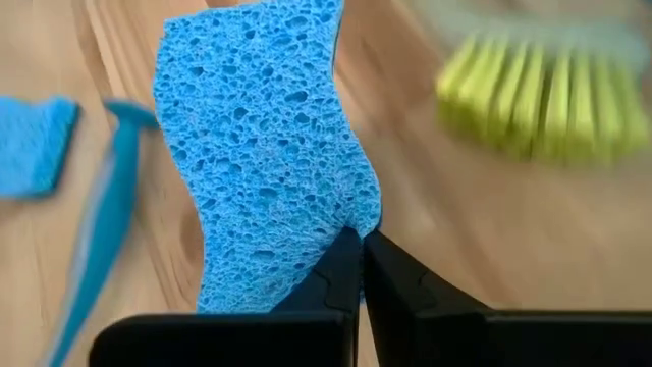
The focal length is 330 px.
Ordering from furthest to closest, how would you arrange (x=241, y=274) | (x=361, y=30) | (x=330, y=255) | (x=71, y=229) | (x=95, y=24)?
(x=95, y=24), (x=71, y=229), (x=361, y=30), (x=241, y=274), (x=330, y=255)

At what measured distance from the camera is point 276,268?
109mm

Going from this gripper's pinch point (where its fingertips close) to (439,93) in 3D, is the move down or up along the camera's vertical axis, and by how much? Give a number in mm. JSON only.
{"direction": "up", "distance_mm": 52}

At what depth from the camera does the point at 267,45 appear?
0.117m

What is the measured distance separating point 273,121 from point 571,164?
114 millimetres

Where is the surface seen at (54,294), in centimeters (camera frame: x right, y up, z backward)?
(-17.1, -6.8, -20.1)

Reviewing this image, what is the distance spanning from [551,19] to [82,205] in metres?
0.280

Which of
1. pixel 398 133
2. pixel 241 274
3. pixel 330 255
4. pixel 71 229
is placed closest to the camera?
pixel 330 255

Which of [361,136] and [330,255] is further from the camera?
[361,136]

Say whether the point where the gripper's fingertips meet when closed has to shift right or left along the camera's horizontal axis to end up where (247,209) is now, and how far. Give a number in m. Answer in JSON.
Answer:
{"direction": "left", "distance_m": 0.040}

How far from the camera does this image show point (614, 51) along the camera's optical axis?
13.1 centimetres

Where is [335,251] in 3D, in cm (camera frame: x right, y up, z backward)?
(0.1, -1.8, -8.6)

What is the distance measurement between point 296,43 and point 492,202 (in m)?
0.097

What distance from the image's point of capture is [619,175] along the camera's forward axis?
4.75 inches

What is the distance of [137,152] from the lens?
0.614 feet

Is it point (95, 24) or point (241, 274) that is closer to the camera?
point (241, 274)

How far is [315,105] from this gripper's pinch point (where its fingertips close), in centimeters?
4.8

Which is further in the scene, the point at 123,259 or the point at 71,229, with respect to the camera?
the point at 71,229

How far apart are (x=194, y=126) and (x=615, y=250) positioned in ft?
0.513

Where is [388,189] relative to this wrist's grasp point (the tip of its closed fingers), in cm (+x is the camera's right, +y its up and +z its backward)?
(1.4, 1.6, -3.9)

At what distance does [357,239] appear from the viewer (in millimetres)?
95

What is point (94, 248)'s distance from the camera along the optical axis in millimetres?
169

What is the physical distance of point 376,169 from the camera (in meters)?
0.152

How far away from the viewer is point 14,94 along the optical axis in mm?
269

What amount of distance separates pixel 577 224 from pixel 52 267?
285 mm

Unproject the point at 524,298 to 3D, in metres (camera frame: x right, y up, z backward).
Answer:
(0.071, -0.043, -0.122)

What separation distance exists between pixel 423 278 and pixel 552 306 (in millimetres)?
81
